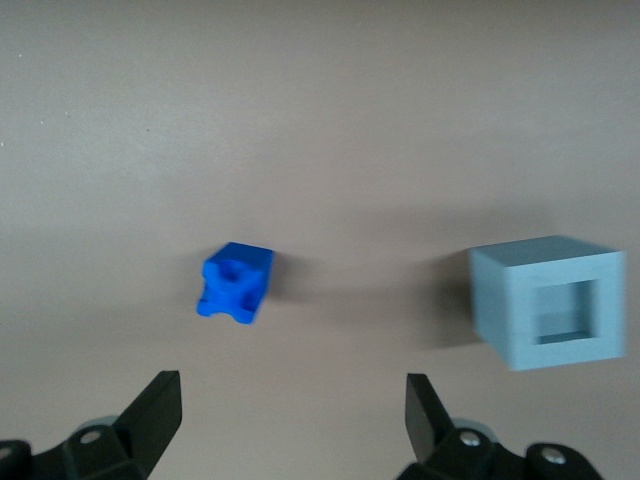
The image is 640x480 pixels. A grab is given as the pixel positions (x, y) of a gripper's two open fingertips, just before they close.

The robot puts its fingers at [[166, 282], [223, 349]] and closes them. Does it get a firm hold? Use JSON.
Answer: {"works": false, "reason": "slips"}

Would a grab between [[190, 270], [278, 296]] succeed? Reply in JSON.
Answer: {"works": true}

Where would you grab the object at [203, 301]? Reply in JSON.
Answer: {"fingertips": [[194, 277], [275, 291]]}

